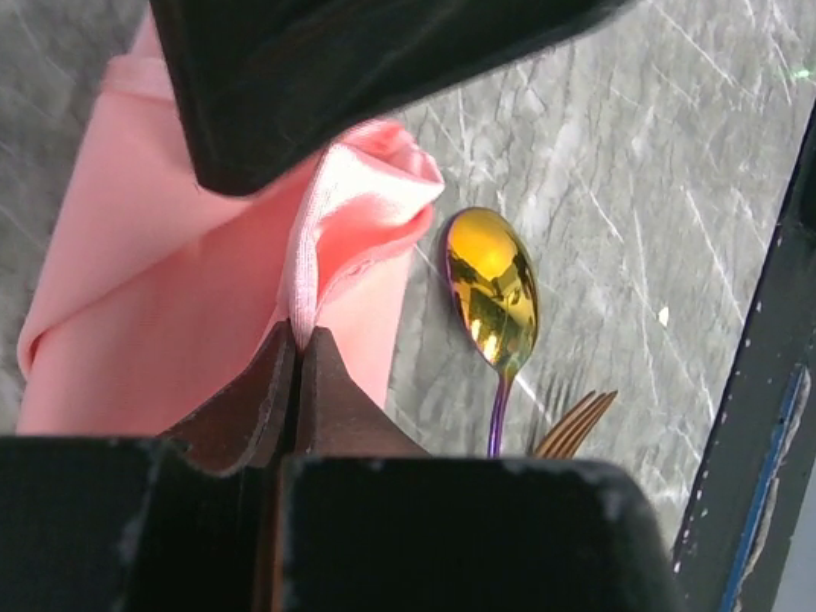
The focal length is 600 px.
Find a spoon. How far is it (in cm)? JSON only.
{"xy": [489, 264], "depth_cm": 19.8}
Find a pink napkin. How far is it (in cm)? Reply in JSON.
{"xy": [171, 276], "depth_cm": 14.4}
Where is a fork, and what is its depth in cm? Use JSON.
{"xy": [567, 436], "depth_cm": 23.0}
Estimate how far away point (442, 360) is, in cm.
20.5
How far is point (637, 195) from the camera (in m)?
0.25
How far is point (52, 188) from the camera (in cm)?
13.9
